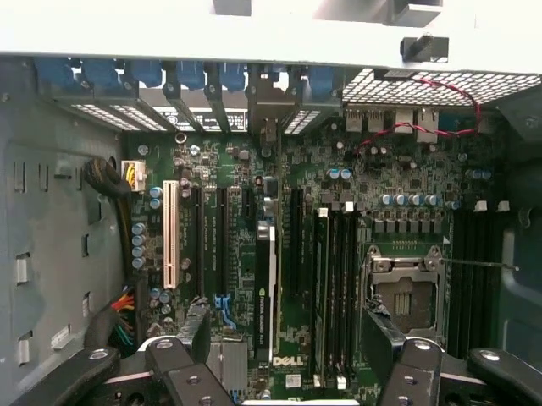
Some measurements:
Input: How long would a straight line from the spot at [536, 262] to the spot at [101, 255] be, in centimetres?
Output: 33.6 centimetres.
Input: the empty CPU socket vs the spot at [149, 36], which is further away
Don't guess: give "none" if it isn't shown.
Output: The empty CPU socket.
Input: what depth is the green motherboard @ [339, 194] at
Answer in centimetres. Don't guess: give "none" if it isn't shown.
Output: 27.9 centimetres.
Input: Give the depth of the gpu relative to the camera. Answer in centimetres. Don't guess: give "none" if it isn't shown.
Output: 21.1 centimetres.
Input: Along the viewing direction, how far away is the spot at [486, 282], in centimetres?
Output: 29.4 centimetres.
